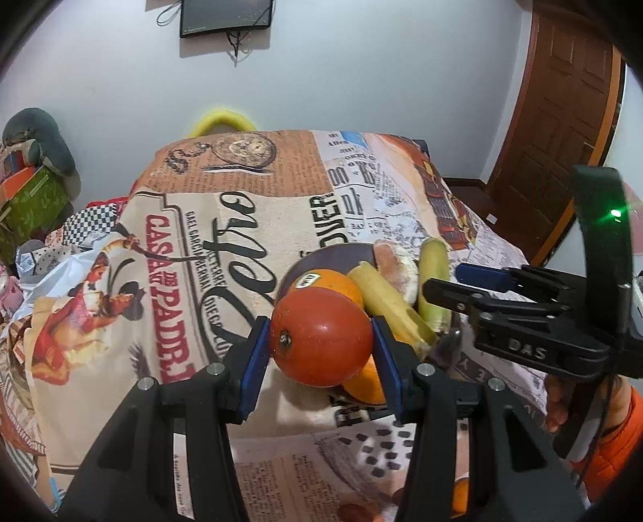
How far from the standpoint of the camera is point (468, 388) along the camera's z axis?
0.062 meters

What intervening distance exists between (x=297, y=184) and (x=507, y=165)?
209.1 cm

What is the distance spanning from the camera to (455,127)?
4.617 feet

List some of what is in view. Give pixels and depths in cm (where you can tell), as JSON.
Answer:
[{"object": "wooden door", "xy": [563, 120]}, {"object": "red tomato", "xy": [321, 337], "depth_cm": 9.8}, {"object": "dark screen", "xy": [226, 15]}]

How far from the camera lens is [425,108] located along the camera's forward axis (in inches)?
49.17

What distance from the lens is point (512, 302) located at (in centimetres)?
11.0

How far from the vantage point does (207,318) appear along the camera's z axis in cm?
22.0

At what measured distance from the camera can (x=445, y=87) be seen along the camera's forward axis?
115.4 centimetres

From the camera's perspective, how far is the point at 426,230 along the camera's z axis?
1.168ft

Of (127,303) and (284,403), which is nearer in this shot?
(284,403)

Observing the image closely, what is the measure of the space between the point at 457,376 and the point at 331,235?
0.764 feet

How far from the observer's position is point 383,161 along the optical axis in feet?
1.518

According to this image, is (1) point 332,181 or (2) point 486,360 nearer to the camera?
(2) point 486,360

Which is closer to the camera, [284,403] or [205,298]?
[284,403]

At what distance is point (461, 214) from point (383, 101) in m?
1.094

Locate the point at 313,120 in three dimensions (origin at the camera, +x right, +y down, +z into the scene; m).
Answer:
(-0.046, -0.717, 1.144)

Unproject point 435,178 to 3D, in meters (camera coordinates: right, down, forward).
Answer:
(0.262, -0.185, 0.511)

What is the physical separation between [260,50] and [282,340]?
1221 millimetres
